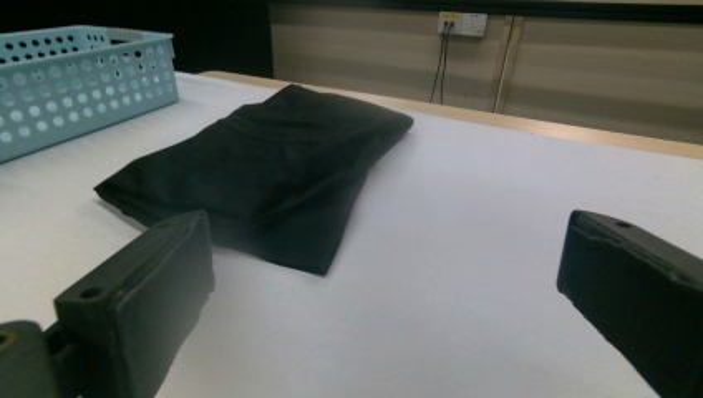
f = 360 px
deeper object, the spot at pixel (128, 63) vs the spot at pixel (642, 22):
The spot at pixel (642, 22).
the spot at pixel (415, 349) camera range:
175 millimeters.
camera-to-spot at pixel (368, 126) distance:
321 millimeters.
